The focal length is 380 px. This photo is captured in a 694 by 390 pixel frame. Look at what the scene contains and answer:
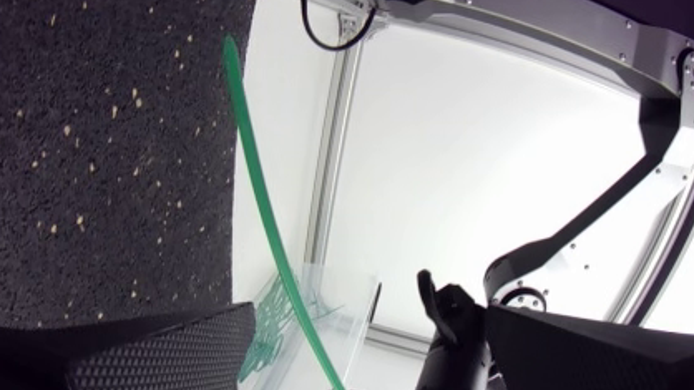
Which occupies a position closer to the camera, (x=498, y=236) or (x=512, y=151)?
(x=512, y=151)

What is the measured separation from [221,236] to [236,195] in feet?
0.196

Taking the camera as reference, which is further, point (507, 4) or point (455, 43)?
point (455, 43)

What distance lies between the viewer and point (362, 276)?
65.2 centimetres

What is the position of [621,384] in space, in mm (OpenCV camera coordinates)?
(43, 29, 42)

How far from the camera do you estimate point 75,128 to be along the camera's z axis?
0.172m

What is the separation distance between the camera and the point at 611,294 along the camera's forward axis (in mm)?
701

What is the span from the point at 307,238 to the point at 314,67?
380 millimetres

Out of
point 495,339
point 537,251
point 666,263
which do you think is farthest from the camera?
point 666,263

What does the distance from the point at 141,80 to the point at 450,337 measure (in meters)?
0.299

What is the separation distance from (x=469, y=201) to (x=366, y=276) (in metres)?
0.261

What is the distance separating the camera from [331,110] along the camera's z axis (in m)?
0.701

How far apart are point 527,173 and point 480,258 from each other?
0.210 m

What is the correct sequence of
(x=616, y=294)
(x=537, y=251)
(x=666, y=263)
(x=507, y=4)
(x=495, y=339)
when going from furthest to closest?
(x=616, y=294)
(x=666, y=263)
(x=537, y=251)
(x=507, y=4)
(x=495, y=339)

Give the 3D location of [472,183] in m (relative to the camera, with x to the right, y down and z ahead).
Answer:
(0.246, -0.024, 0.716)

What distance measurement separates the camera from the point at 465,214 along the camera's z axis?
2.436ft

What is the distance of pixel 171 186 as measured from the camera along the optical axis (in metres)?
0.284

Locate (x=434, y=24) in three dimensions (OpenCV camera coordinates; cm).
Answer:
(14.6, -29.8, 59.5)

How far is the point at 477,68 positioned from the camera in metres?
0.638

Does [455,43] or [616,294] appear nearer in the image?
[455,43]

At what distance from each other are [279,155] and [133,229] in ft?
1.013

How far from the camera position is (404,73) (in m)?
0.678

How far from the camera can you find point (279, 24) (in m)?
0.408
